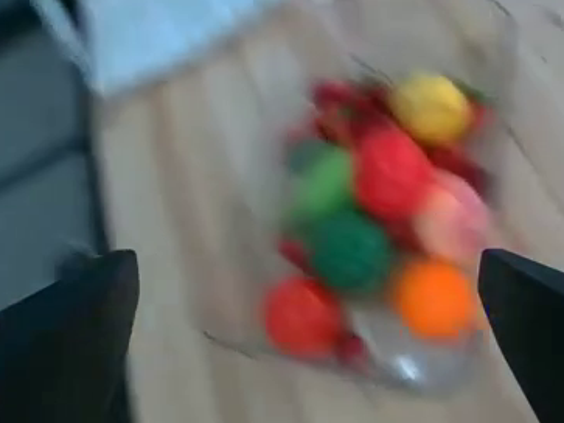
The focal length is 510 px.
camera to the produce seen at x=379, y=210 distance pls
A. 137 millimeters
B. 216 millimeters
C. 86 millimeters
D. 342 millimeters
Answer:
D
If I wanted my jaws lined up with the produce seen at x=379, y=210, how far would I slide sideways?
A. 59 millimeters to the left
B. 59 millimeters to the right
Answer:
B
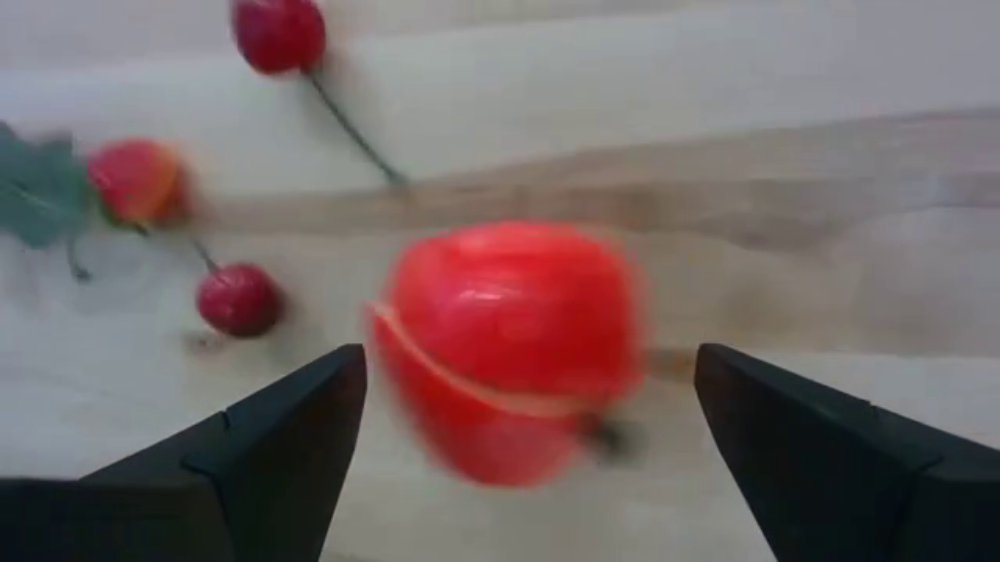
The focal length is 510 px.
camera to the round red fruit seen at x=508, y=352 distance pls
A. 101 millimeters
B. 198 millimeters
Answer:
A
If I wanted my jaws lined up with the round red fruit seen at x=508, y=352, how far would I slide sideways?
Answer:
8 millimeters to the left
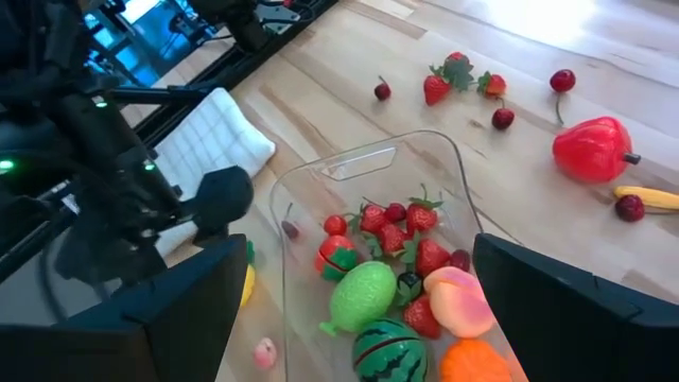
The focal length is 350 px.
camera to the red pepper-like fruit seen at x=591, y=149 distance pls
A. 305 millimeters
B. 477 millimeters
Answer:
A
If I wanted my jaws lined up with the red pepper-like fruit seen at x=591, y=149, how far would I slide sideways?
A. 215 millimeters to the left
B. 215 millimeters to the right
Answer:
B
